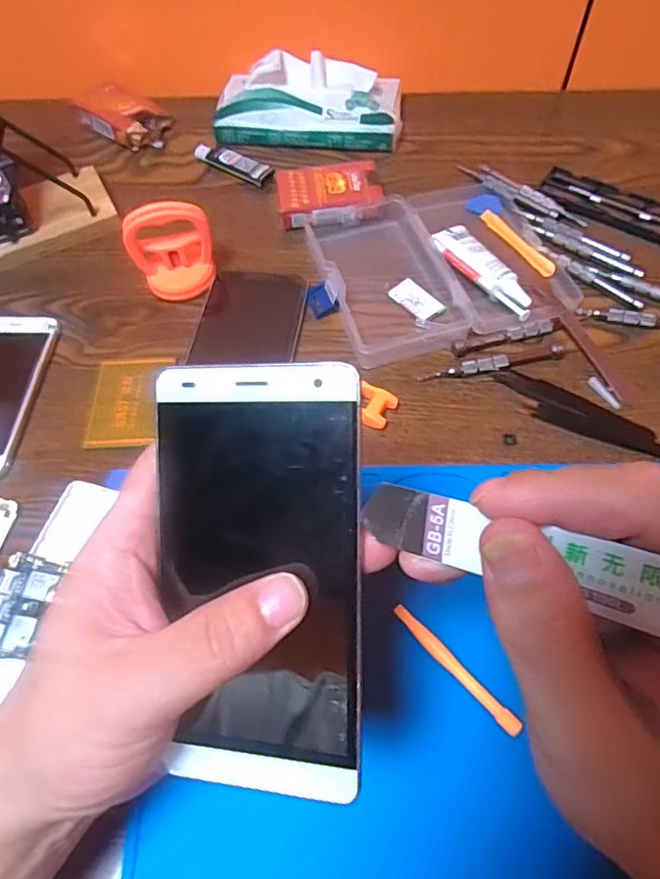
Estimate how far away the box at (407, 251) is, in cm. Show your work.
Edges: (361, 367), (526, 321)
Actual span across the view ~ 13.4 cm
Apparent span = sqrt((526 - 361)**2 + (367 - 321)**2) = 171 px
Focal length ~ 560 px
Distance = focal length * actual span / apparent span = 560 * 13.4 / 171 = 43.9 cm
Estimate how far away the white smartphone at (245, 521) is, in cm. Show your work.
Edges: (262, 364), (259, 791)
Actual span across the view ~ 14.4 cm
Apparent span = sqrt((262 - 259)**2 + (791 - 364)**2) = 427 px
Distance = focal length * actual span / apparent span = 560 * 14.4 / 427 = 18.9 cm
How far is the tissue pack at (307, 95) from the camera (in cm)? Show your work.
Edges: (219, 98), (401, 108)
Actual span across the view ~ 17.3 cm
Apparent span = sqrt((401 - 219)**2 + (108 - 98)**2) = 182 px
Distance = focal length * actual span / apparent span = 560 * 17.3 / 182 = 53.2 cm
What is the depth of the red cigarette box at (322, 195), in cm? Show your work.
Edges: (277, 199), (374, 170)
Actual span across the view ~ 8.8 cm
Apparent span = sqrt((374 - 277)**2 + (199 - 170)**2) = 101 px
Distance = focal length * actual span / apparent span = 560 * 8.8 / 101 = 48.8 cm
